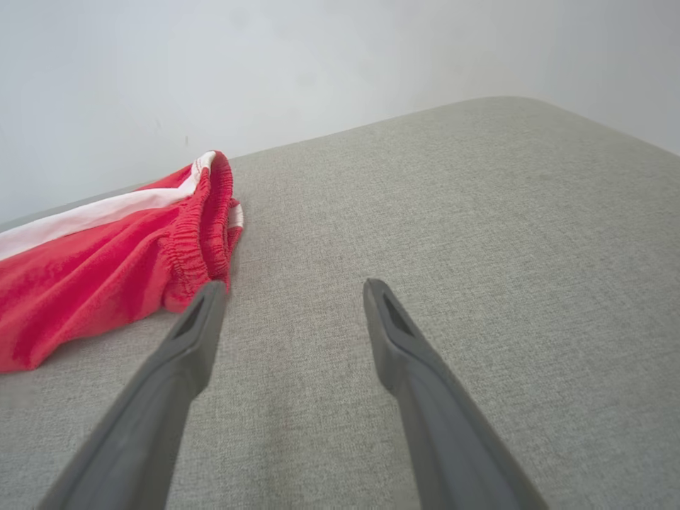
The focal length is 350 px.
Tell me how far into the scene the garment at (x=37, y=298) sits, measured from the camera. About 20.1 centimetres
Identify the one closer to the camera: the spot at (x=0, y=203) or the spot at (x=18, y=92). The spot at (x=18, y=92)
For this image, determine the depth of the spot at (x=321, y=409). About 15.4 centimetres
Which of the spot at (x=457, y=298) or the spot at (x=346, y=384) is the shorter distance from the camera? The spot at (x=346, y=384)
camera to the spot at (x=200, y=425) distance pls About 15.3 centimetres
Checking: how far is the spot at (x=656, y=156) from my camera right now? About 28.1 centimetres
